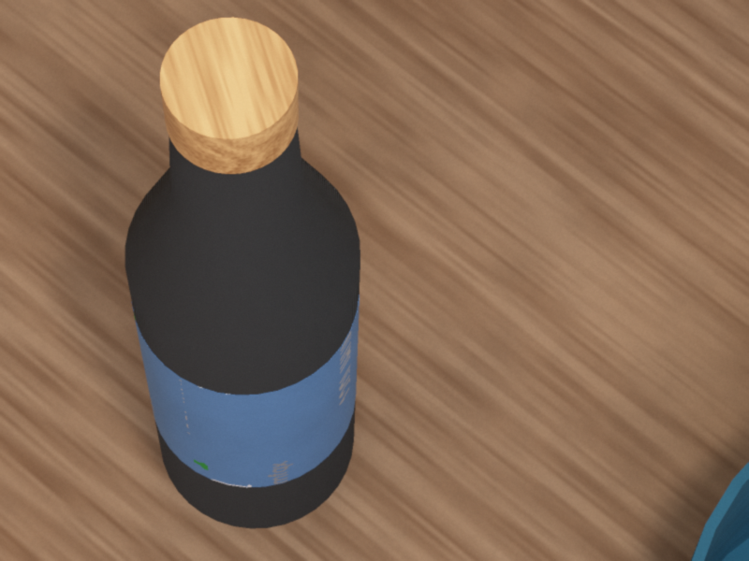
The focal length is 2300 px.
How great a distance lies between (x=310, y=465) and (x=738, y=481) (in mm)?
126

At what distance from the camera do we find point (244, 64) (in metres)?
0.500

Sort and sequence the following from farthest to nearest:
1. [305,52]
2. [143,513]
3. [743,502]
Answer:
[305,52], [143,513], [743,502]

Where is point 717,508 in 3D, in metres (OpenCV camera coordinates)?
(0.090, 0.060, 0.605)

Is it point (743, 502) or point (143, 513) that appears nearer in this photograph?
point (743, 502)

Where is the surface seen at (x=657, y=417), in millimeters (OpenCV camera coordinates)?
(88, 43, 716)

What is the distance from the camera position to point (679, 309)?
2.397ft

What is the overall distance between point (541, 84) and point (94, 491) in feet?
0.658

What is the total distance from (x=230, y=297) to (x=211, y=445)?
90mm

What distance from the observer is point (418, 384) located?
718 millimetres

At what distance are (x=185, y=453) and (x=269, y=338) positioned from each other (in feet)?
0.322

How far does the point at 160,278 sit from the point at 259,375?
39 mm

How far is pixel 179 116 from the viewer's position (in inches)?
19.48

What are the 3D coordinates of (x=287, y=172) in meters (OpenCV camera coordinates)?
(-0.020, -0.025, 0.523)

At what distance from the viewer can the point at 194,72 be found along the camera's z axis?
49.9 centimetres

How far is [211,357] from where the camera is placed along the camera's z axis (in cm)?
57.2

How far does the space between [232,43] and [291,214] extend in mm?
55

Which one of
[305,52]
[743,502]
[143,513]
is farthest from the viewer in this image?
[305,52]

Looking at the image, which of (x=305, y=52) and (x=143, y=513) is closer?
(x=143, y=513)

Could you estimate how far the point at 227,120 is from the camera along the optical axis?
0.495m

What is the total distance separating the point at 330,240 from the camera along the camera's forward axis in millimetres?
564

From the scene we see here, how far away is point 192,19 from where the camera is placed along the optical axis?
0.769m
